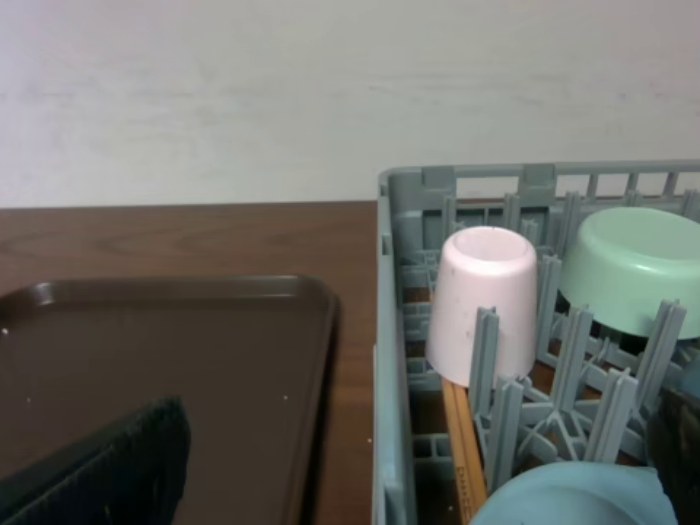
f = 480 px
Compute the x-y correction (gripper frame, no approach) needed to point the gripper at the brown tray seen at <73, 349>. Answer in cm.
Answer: left 26.4 cm; down 14.3 cm
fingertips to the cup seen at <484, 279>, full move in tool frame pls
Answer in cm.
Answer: right 4.0 cm; down 4.8 cm; forward 16.4 cm
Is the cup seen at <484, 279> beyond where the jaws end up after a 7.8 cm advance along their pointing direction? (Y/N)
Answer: Y
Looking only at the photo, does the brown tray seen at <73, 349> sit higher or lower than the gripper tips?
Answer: higher
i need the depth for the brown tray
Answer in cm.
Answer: ~36.5 cm
